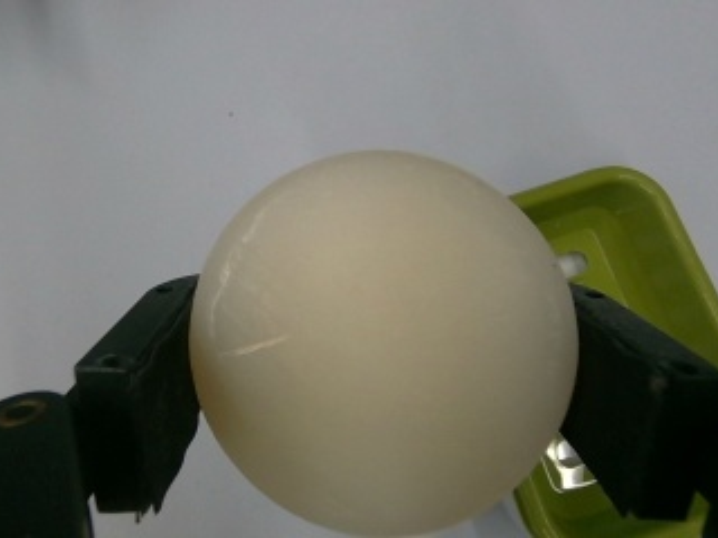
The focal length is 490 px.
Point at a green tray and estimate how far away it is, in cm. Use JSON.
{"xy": [602, 214], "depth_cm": 20.0}
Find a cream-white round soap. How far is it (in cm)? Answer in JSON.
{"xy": [384, 335], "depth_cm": 6.9}
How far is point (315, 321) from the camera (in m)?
0.070
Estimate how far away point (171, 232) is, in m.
0.224
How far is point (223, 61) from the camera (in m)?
0.242
